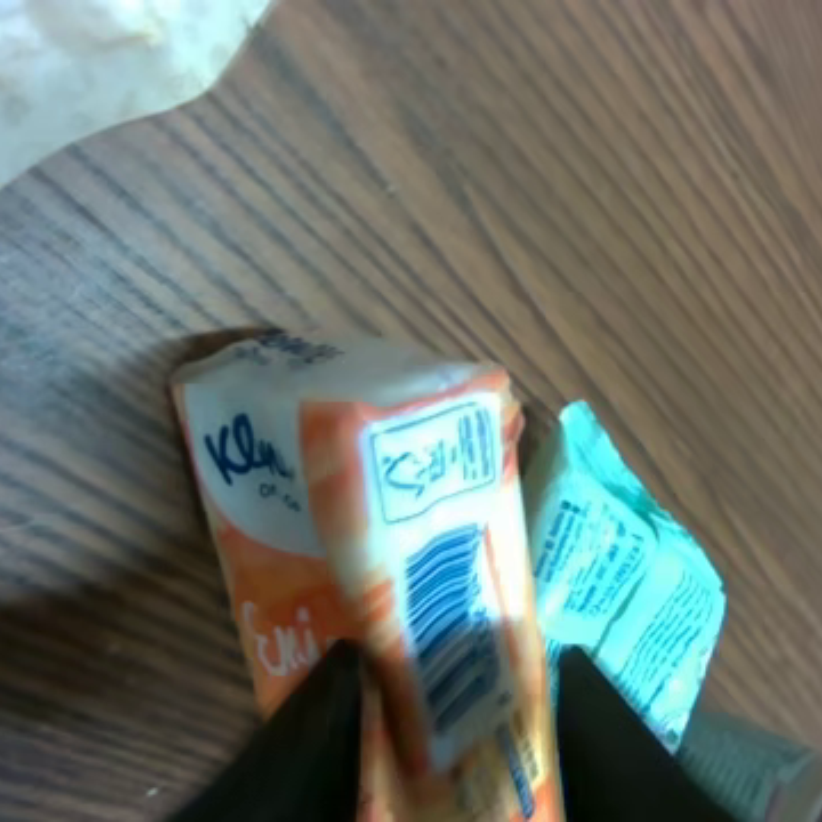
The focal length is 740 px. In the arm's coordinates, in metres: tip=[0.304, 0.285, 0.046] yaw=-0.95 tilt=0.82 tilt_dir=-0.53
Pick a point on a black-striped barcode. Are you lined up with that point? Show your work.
Black-striped barcode: pixel (455, 615)
Going straight down, the gripper lands at: (464, 680)
Offset right in the image ≈ -0.005 m
Offset up in the image ≈ 0.011 m
Image right, in the arm's axes = (cos(yaw), sin(yaw)) = (cos(-0.95), sin(-0.95)) = (0.582, -0.813)
Image up, in the arm's axes = (-sin(yaw), cos(yaw)) = (0.813, 0.582)
Move = offset right × image right + offset up × image up = -0.005 × (0.582, -0.813) + 0.011 × (0.813, 0.582) = (0.006, 0.010) m
Target = tip + move = (0.304, 0.285) + (0.006, 0.010) = (0.310, 0.295) m
Distance to move = √(0.006² + 0.010²) = 0.012 m
Lined up (within 0.02 m)? 0.012 < 0.02, so yes
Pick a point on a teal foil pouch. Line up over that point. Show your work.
Teal foil pouch: pixel (622, 574)
Going straight down, the gripper lands at: (464, 680)
Offset right in the image ≈ 0.067 m
Offset up in the image ≈ -0.008 m (measured parallel to the ground, though from here the point appears above the landing spot)
Image right, in the arm's axes = (cos(yaw), sin(yaw)) = (cos(-0.95), sin(-0.95)) = (0.582, -0.813)
Image up, in the arm's axes = (-sin(yaw), cos(yaw)) = (0.813, 0.582)
Move = offset right × image right + offset up × image up = 0.067 × (0.582, -0.813) + (-0.008) × (0.813, 0.582) = (0.032, -0.059) m
Target = tip + move = (0.304, 0.285) + (0.032, -0.059) = (0.336, 0.226) m
Distance to move = √(0.032² + (-0.059)²) = 0.067 m
Already lined up (within 0.02 m)? 0.067 ≥ 0.02, so no
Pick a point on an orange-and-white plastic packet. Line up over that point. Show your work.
Orange-and-white plastic packet: pixel (407, 526)
Going straight down, the gripper lands at: (464, 680)
Offset right in the image ≈ -0.011 m
Offset up in the image ≈ 0.023 m
Image right, in the arm's axes = (cos(yaw), sin(yaw)) = (cos(-0.95), sin(-0.95)) = (0.582, -0.813)
Image up, in the arm's axes = (-sin(yaw), cos(yaw)) = (0.813, 0.582)
Move = offset right × image right + offset up × image up = -0.011 × (0.582, -0.813) + 0.023 × (0.813, 0.582) = (0.012, 0.022) m
Target = tip + move = (0.304, 0.285) + (0.012, 0.022) = (0.316, 0.307) m
Distance to move = √(0.012² + 0.022²) = 0.025 m
Already lined up (within 0.02 m)? 0.025 ≥ 0.02, so no
